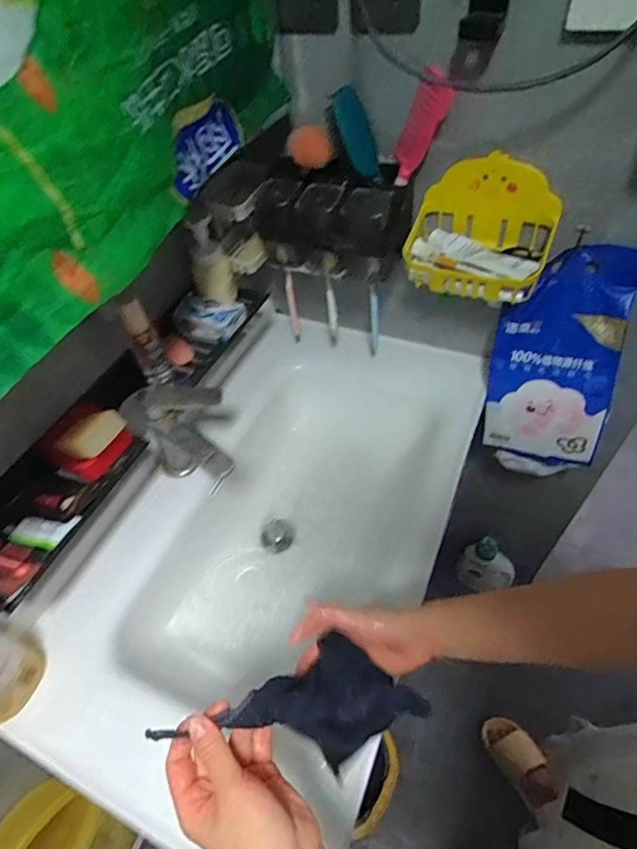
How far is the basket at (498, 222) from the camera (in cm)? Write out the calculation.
Edges: (506, 153), (448, 295)
Physical size across the line of sight ≈ 21.9 cm
Apparent size = √((506 - 448)² + (295 - 153)²) = 153 px
Focal length ≈ 480 px
Distance from the camera = focal length × physical size / apparent size = 480 × 21.9 / 153 = 68.7 cm
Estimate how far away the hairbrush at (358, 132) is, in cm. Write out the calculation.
Edges: (340, 87), (371, 179)
Physical size across the line of sight ≈ 12.7 cm
Apparent size = √((371 - 340)² + (179 - 87)²) = 97 px
Distance from the camera = focal length × physical size / apparent size = 480 × 12.7 / 97 = 62.8 cm
